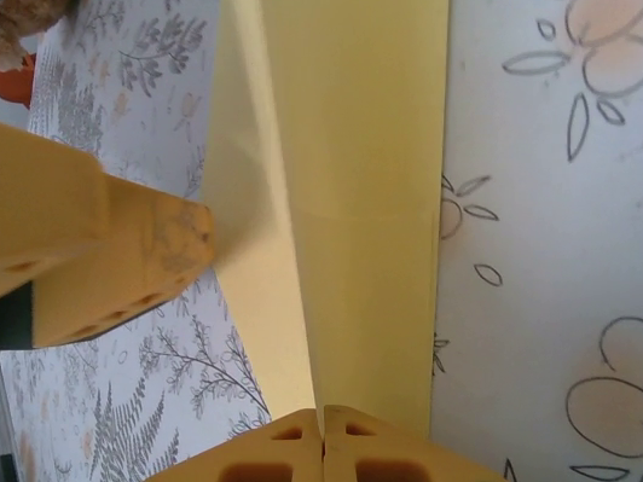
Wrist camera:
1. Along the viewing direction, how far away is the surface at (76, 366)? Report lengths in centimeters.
28.6 centimeters.
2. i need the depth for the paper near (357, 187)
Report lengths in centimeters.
10.4 centimeters.
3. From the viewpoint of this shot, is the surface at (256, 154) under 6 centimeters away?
No.
